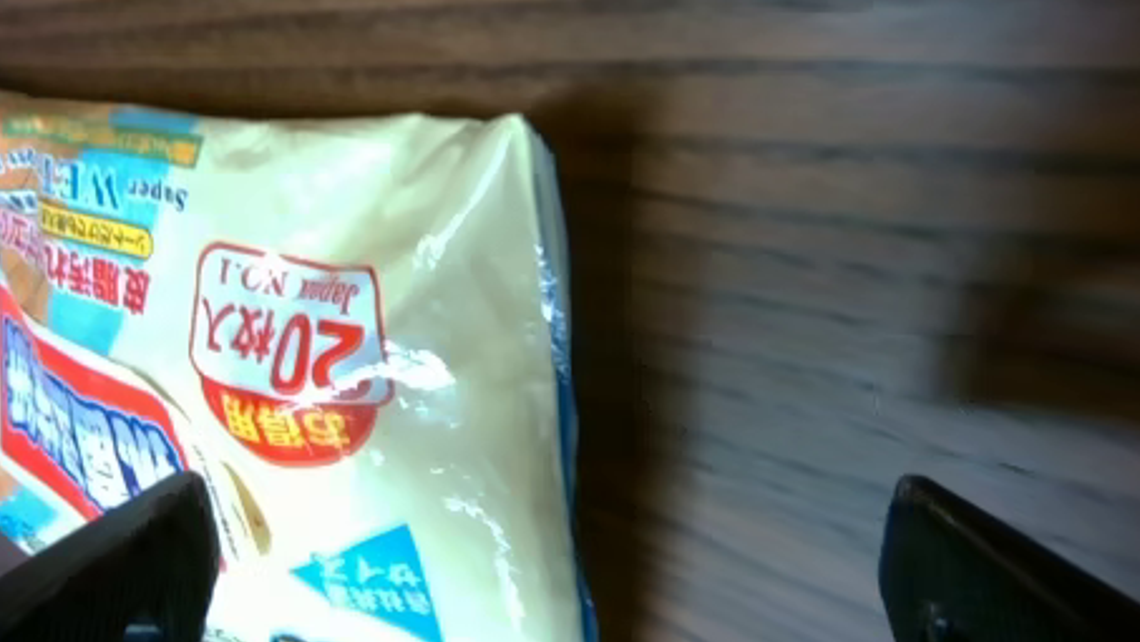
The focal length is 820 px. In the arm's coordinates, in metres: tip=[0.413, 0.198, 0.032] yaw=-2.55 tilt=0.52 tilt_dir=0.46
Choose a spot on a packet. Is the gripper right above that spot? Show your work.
Packet: at (157, 290)
Where the gripper would land: (669, 365)
Error right in the image: about -0.082 m
Error up in the image: about 0.005 m
Image right, in the arm's axes = (cos(yaw), sin(yaw)) = (cos(-2.55), sin(-2.55)) = (-0.830, -0.558)
Image up, in the arm's axes = (-sin(yaw), cos(yaw)) = (0.558, -0.830)
Move = error right * image right + error up * image up = -0.082 * (-0.830, -0.558) + 0.005 * (0.558, -0.830) = (0.071, 0.042) m
Goal = tip + move = (0.413, 0.198) + (0.071, 0.042) = (0.484, 0.240) m
Distance to move = sqrt(0.071^2 + 0.042^2) = 0.082 m
Lined up (within 0.02 m)? 0.082 >= 0.02, so no
